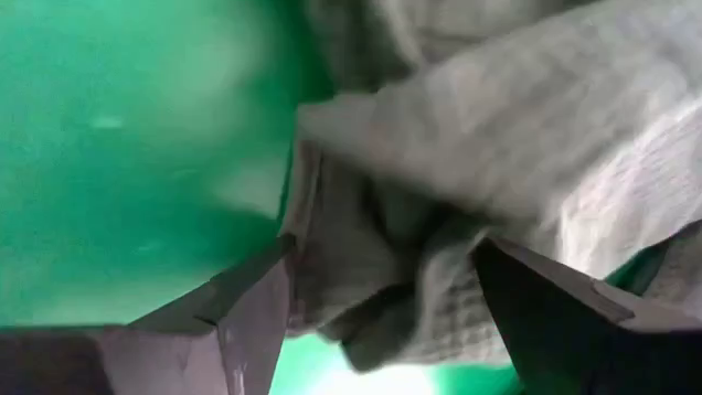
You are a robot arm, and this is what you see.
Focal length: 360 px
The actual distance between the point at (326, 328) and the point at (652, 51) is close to 14 centimetres.
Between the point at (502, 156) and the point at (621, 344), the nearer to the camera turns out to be the point at (621, 344).
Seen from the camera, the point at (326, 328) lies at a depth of 11 centimetres.
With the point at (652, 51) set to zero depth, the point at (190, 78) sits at -4 centimetres.
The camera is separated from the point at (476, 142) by 10 centimetres.
